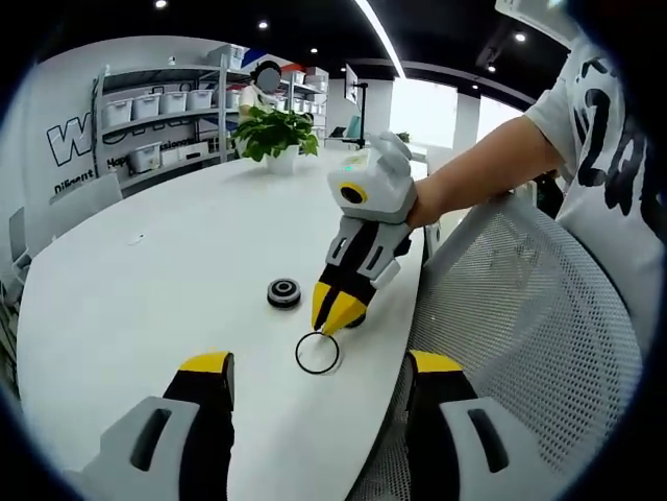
I'm wondering how far the surface at <237, 424> is from the surface at <274, 320>. Approximately 13.2 centimeters.
The surface at <479, 125> is how far from the camera? Approximately 373.3 centimeters.
How much distance separates the camera from the surface at <278, 151>? Approximately 80.5 centimeters.
What's the depth to the surface at <439, 126>? Approximately 421.1 centimeters.
which one is more distant the surface at <237, 424> or the surface at <274, 320> The surface at <274, 320>.
